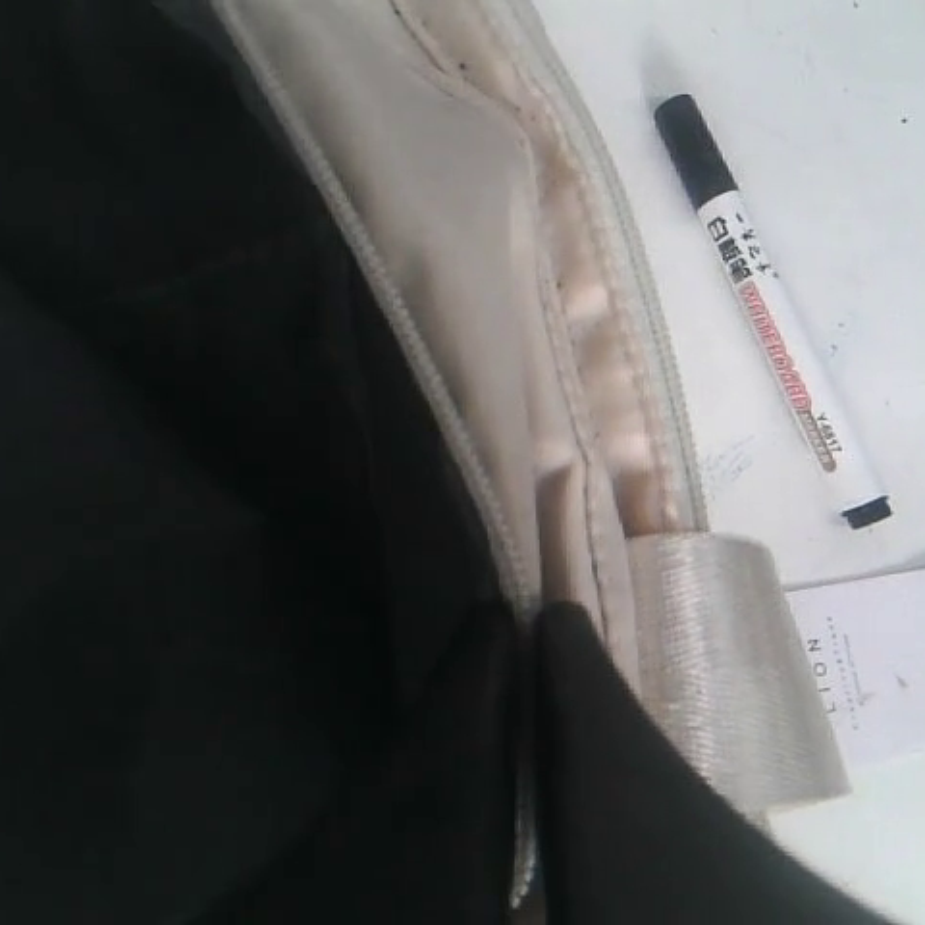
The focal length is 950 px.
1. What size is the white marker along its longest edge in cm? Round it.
Approx. 14 cm
